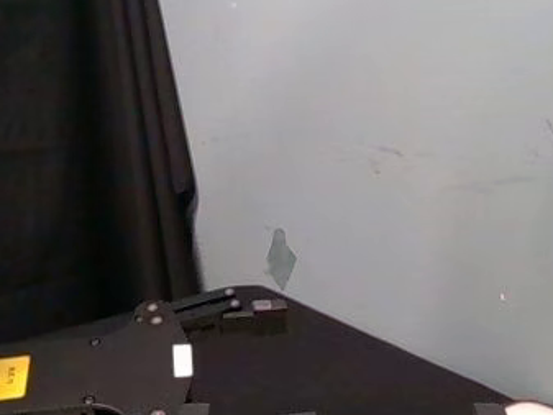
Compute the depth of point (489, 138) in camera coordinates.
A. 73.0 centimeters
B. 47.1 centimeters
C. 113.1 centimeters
B

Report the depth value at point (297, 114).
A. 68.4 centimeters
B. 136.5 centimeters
A

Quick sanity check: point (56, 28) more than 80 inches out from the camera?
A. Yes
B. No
B

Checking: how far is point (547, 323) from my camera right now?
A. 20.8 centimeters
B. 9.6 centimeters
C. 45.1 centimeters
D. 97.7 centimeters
C

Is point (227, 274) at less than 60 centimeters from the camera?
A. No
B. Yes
A

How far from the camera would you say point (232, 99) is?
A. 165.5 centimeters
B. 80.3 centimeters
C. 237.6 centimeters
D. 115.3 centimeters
B

